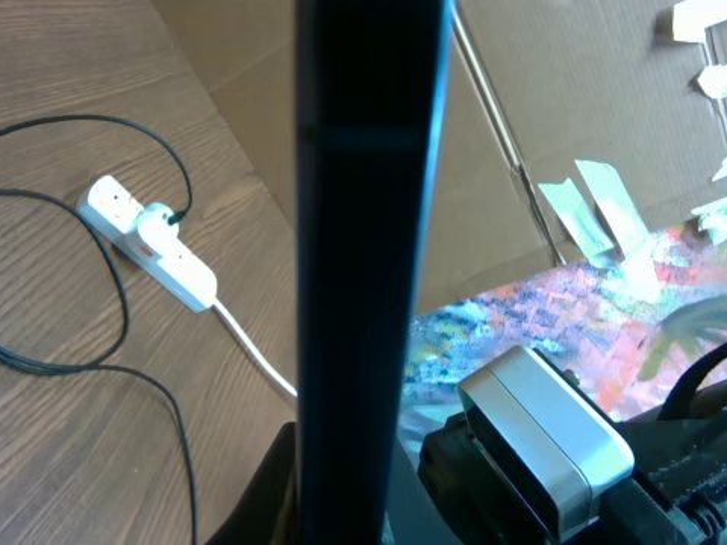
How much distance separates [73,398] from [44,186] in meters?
0.226

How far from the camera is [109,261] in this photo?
533 mm

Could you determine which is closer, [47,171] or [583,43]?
[47,171]

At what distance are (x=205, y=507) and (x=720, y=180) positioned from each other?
3.112 ft

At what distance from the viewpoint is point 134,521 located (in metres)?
0.446

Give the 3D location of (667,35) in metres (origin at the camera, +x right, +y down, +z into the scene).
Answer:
(0.464, -0.365, 0.798)

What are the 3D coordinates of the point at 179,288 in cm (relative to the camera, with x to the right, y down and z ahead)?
(-23.3, 2.0, 60.3)

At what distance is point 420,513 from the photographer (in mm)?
65

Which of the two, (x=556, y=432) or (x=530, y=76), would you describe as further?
(x=530, y=76)

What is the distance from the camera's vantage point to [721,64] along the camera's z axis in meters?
0.809

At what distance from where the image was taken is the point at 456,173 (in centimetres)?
92.5

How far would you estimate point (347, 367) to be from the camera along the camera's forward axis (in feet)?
0.165

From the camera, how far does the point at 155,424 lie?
511mm

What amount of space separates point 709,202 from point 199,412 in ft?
2.966

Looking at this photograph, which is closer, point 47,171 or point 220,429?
point 47,171

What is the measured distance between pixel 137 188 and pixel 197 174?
0.153 m

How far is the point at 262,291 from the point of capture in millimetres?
808
